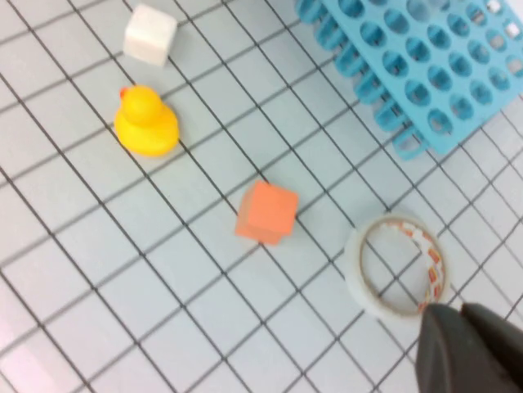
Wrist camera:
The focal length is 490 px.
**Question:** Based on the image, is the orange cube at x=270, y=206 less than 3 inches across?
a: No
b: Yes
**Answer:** b

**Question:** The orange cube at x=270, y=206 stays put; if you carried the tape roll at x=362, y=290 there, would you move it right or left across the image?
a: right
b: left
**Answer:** b

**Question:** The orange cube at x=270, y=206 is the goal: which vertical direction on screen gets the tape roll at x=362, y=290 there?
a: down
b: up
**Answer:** b

